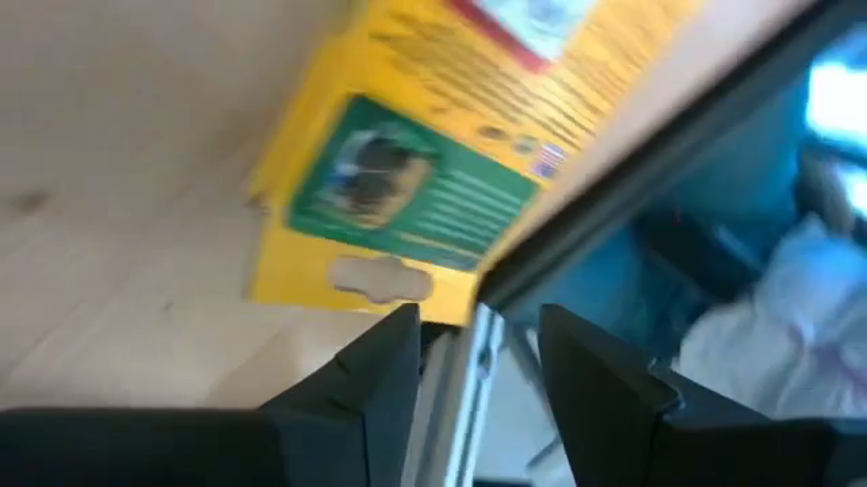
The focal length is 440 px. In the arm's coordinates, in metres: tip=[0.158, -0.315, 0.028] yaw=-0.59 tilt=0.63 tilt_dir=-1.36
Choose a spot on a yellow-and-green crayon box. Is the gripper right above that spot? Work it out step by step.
Yellow-and-green crayon box: at (434, 149)
Where the gripper would land: (426, 251)
Error right in the picture ≈ 0.003 m
Error up in the picture ≈ 0.033 m
Picture right, in the arm's axes = (cos(yaw), sin(yaw)) = (cos(-0.59), sin(-0.59)) = (0.831, -0.556)
Picture up, in the arm's axes = (-sin(yaw), cos(yaw)) = (0.556, 0.831)
Move = error right × picture right + error up × picture up = 0.003 × (0.831, -0.556) + 0.033 × (0.556, 0.831) = (0.021, 0.026) m
Target = tip + move = (0.158, -0.315) + (0.021, 0.026) = (0.179, -0.289) m
Distance to move = √(0.021² + 0.026²) = 0.033 m
Lined up (within 0.02 m)? 0.033 ≥ 0.02, so no
